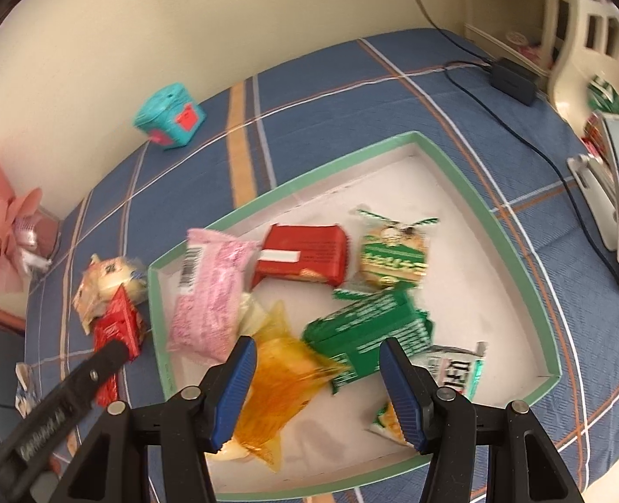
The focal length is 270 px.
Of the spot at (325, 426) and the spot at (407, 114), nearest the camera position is the spot at (325, 426).
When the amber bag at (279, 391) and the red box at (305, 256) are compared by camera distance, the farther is the red box.
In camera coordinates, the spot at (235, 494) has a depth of 13.9 centimeters.
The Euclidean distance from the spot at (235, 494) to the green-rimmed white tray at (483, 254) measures 27.5 centimeters.
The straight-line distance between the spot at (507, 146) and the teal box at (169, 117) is 42.3 centimeters.
